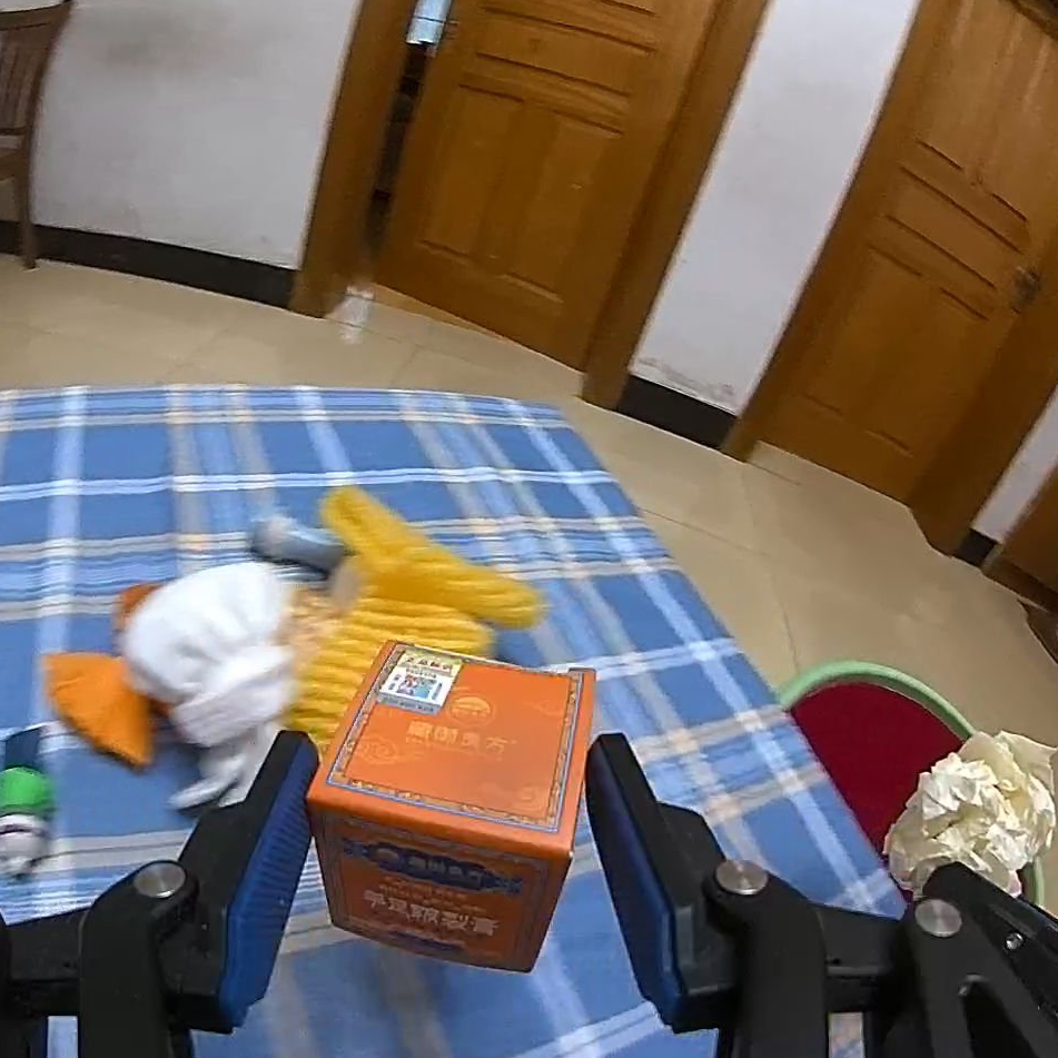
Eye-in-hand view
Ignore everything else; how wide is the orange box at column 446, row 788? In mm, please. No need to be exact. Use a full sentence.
The orange box at column 446, row 788 has a width of 42 mm.
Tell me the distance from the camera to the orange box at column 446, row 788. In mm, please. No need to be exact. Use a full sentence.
From the lens, the orange box at column 446, row 788 is about 106 mm away.
